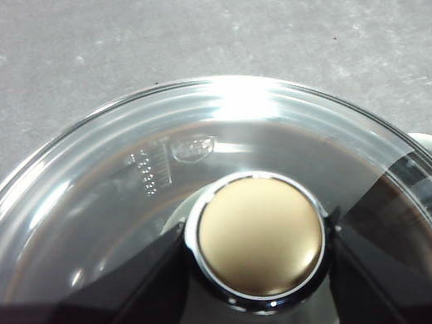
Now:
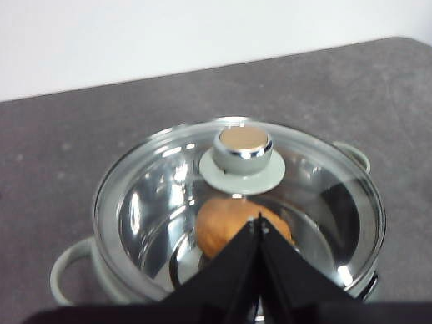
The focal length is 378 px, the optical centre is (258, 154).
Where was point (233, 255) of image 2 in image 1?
on the gripper
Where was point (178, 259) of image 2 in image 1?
hidden
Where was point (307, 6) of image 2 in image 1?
out of view
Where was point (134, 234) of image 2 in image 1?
out of view
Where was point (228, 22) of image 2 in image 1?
out of view
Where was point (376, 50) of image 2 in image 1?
out of view
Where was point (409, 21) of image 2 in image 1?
out of view
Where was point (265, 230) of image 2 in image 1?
on the gripper
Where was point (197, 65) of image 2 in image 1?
out of view
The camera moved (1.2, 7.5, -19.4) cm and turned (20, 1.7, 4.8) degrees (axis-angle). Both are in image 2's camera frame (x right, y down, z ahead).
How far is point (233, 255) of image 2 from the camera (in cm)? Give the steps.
In image 1: it moves with the camera, so can't triangulate
Depth: about 10.1 cm
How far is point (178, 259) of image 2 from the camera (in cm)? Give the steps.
In image 1: hidden, so can't triangulate
Depth: about 38.5 cm
